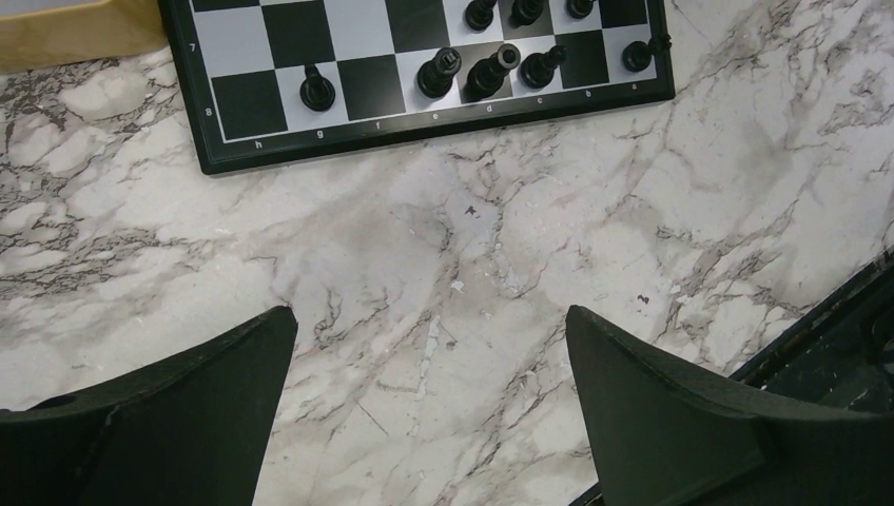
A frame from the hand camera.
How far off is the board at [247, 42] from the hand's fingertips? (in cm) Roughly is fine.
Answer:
about 18 cm
